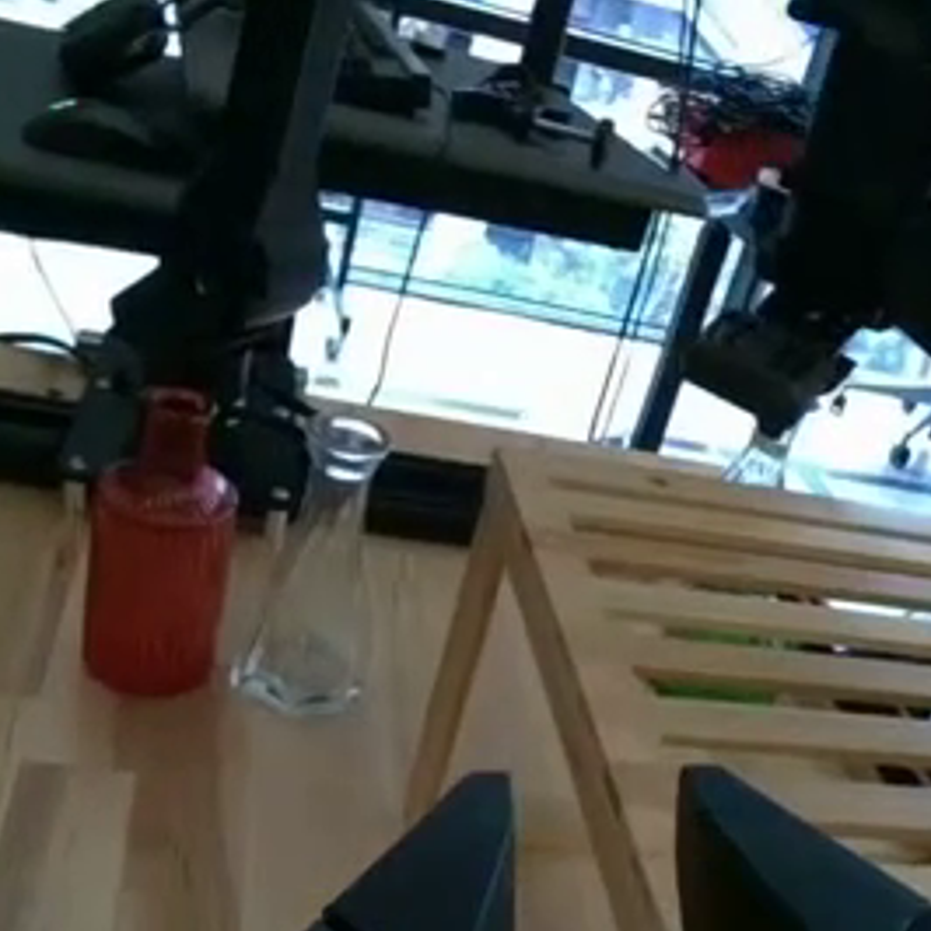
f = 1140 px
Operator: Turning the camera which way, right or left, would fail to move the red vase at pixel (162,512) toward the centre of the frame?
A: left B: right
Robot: B
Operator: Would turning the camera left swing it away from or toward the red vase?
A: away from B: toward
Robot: B
